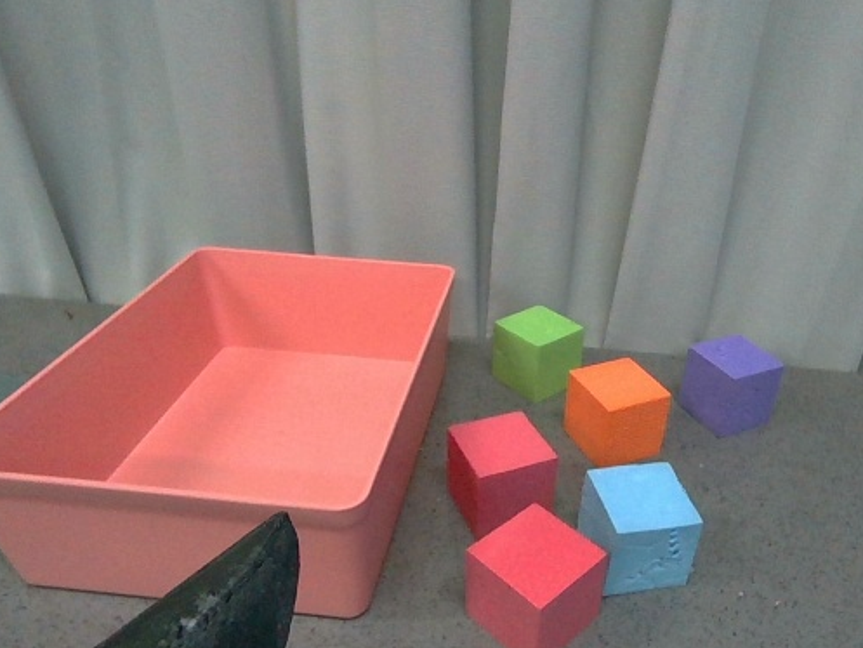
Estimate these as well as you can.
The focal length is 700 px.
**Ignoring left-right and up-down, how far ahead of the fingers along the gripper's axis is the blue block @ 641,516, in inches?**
10in

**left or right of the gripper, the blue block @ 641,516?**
right

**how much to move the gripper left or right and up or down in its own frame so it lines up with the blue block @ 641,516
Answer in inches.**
right: 3in, then down: 8in

